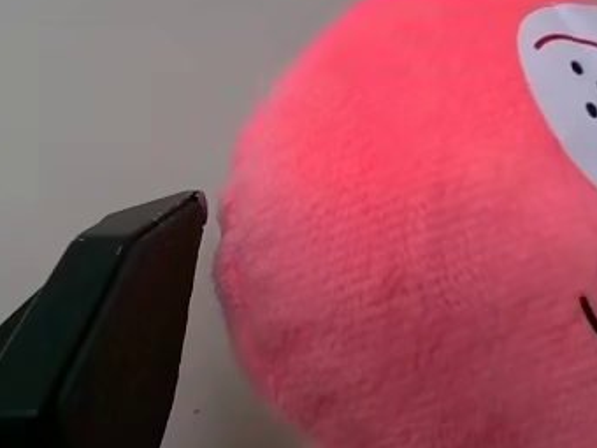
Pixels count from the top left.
What's the distance from my viewpoint to point x=539, y=130 (inches)? Round it. Return JSON.
Answer:
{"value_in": 3}
If I drew a straight line from point x=325, y=78 to point x=539, y=130, how long would it be (inches)? Round it. Return JSON.
Answer:
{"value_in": 1}
From the camera, how far is point x=336, y=48 (inches)? Round it. Return JSON.
Answer:
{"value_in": 4}
Please estimate how far point x=336, y=48 lies from point x=455, y=422. (in inches) Round it. Return JSON.
Answer:
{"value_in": 2}
Can you measure point x=459, y=257 to point x=269, y=313 (inches)? Round it. Return JSON.
Answer:
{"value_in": 1}
